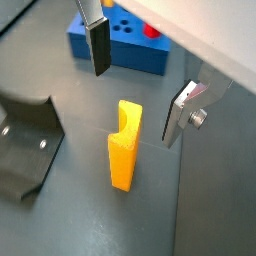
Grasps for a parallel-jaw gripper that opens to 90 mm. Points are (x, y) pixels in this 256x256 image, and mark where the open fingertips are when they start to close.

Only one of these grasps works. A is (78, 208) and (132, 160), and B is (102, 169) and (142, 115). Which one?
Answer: B

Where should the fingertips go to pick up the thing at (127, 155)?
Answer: [[117, 113], [135, 177]]

